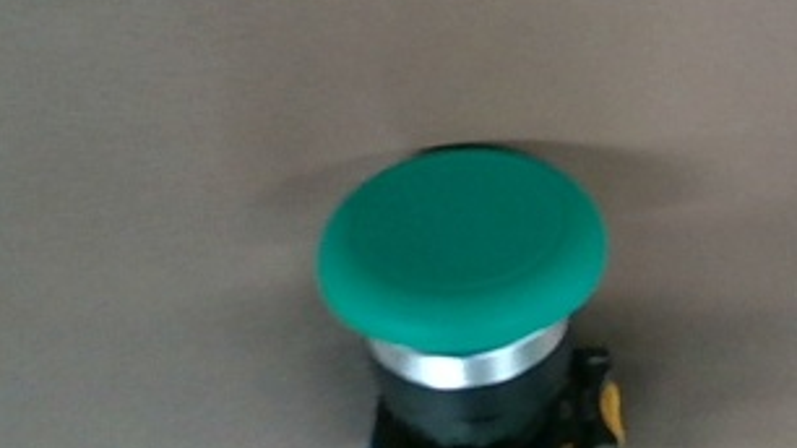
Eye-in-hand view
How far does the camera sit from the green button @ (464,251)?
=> Maybe 0.132m.
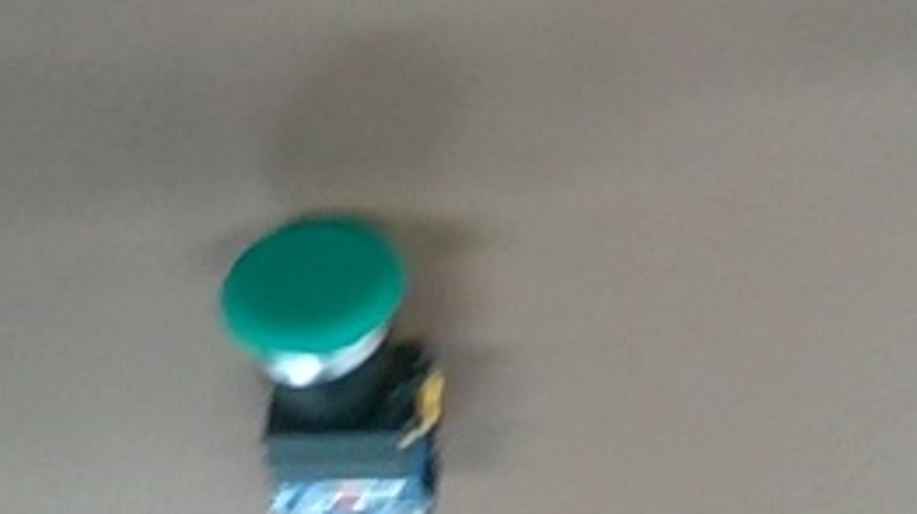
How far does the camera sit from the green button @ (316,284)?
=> Maybe 0.282m.
